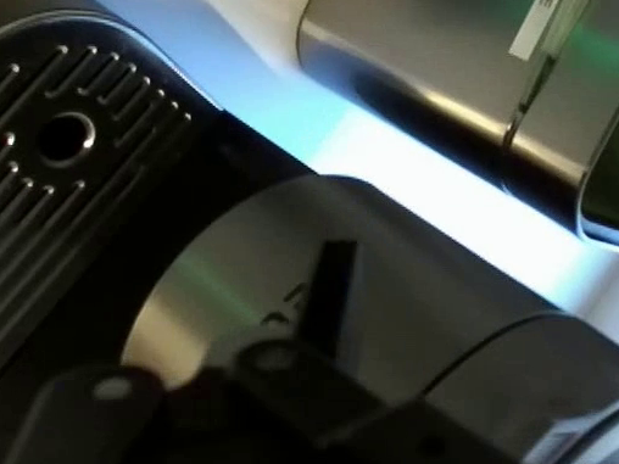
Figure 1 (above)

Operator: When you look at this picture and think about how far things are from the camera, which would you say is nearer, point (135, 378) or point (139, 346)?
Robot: point (135, 378)
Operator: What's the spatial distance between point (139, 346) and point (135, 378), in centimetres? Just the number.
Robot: 15.8
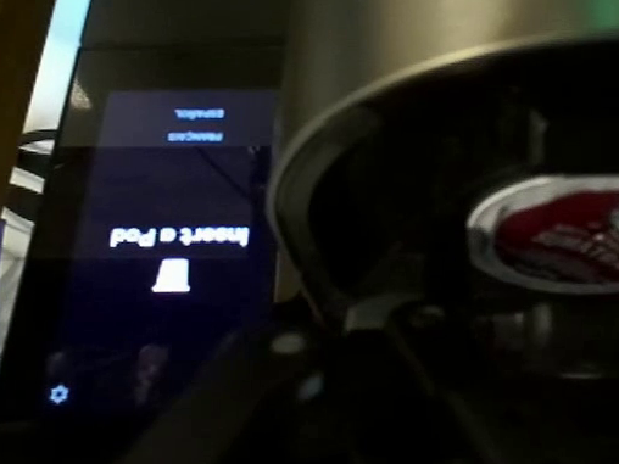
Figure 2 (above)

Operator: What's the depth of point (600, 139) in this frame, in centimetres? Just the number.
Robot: 13.2
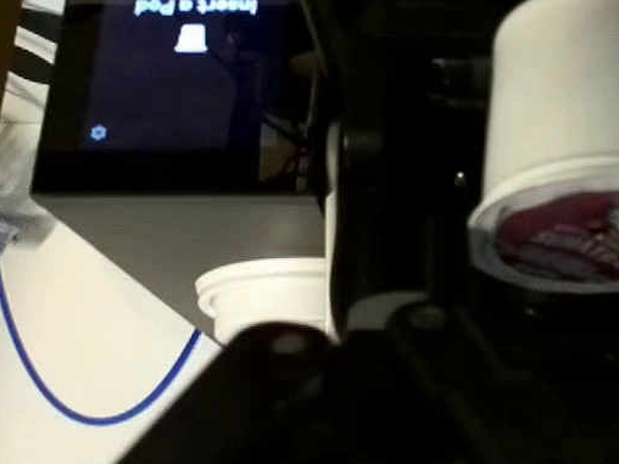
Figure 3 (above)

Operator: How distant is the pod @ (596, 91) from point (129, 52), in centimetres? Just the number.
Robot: 16.0
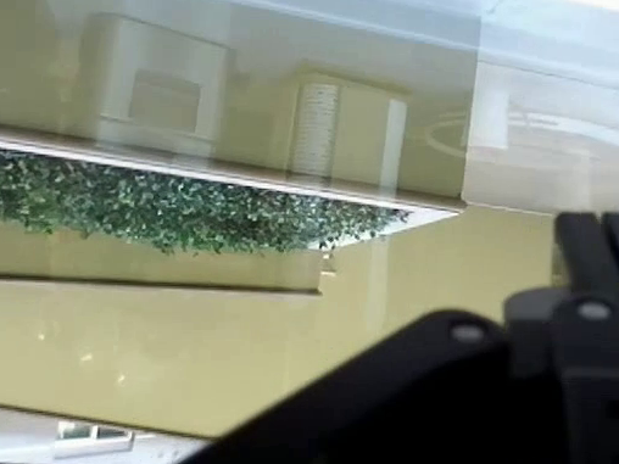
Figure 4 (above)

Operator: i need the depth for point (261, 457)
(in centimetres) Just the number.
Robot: 9.9
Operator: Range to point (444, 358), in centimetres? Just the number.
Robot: 11.3
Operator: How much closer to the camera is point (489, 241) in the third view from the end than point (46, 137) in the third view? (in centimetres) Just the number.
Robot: 10.4
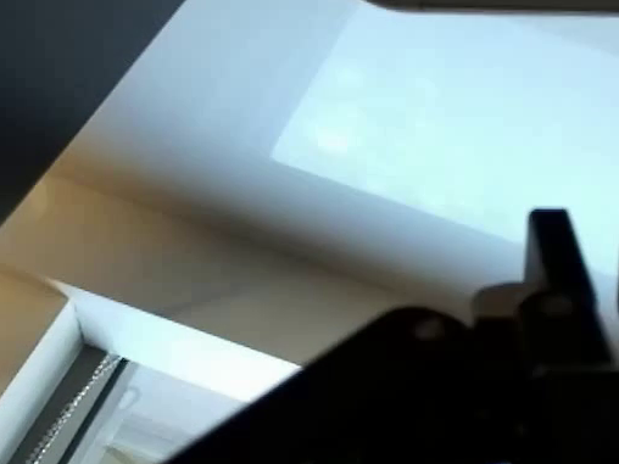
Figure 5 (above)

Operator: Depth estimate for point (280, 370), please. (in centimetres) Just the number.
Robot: 79.2
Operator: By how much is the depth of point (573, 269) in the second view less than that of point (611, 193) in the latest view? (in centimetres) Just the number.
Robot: 45.5
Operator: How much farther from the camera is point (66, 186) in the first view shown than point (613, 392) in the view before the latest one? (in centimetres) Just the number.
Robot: 34.0
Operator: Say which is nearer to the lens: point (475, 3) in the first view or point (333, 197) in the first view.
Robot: point (333, 197) in the first view
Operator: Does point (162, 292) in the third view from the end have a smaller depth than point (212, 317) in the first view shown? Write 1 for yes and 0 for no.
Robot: 0
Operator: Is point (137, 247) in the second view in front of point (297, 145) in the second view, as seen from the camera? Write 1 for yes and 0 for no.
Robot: 0
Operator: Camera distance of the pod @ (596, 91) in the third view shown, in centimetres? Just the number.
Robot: 15.1
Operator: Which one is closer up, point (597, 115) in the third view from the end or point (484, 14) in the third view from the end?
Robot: point (597, 115) in the third view from the end
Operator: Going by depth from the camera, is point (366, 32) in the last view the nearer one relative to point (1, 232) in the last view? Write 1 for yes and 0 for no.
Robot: 1
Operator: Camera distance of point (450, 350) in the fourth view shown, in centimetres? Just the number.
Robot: 11.5
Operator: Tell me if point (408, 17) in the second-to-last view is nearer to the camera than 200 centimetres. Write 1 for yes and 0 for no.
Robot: 1
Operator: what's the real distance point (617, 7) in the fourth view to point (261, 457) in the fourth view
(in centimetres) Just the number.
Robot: 83.7
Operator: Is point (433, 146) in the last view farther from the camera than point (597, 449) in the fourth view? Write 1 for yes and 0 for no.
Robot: 1
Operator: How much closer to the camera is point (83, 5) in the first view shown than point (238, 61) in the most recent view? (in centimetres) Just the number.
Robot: 24.3
